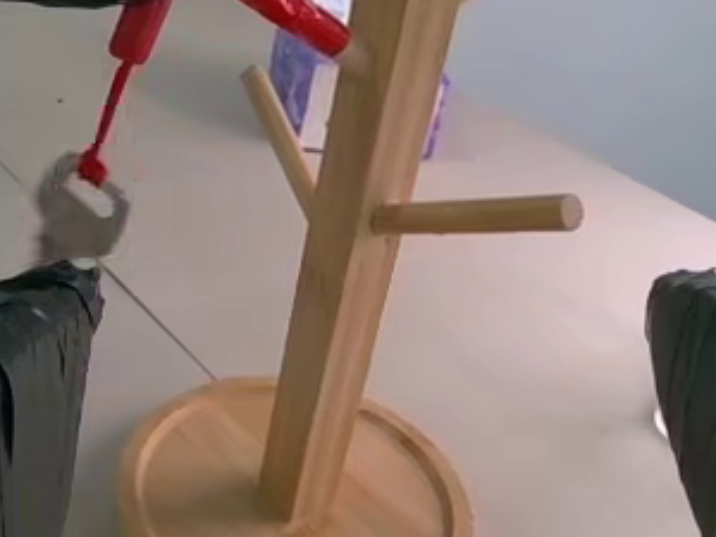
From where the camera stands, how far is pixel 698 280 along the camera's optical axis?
0.321ft

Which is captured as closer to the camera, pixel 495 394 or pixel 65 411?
pixel 65 411

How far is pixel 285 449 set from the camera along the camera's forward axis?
0.295m

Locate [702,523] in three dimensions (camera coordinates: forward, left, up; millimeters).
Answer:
(93, -32, -24)

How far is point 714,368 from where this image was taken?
0.295 ft

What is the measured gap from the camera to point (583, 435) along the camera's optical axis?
1.323 ft

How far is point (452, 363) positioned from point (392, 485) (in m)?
0.099

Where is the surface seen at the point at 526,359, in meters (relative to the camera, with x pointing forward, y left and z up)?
(0.440, -0.076, -0.041)

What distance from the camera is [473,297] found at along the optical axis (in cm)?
47.7

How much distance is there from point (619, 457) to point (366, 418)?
110 mm

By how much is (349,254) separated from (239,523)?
117mm

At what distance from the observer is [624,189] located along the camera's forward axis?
656 millimetres

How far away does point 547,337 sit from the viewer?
1.512ft

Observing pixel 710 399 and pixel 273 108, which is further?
pixel 273 108

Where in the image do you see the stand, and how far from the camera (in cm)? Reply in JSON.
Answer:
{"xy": [409, 51], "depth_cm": 21.6}

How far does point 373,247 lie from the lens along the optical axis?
9.51 inches

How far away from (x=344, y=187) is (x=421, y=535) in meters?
0.145

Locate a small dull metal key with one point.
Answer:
(79, 208)

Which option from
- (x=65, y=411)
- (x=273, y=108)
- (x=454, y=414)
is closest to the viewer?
(x=65, y=411)
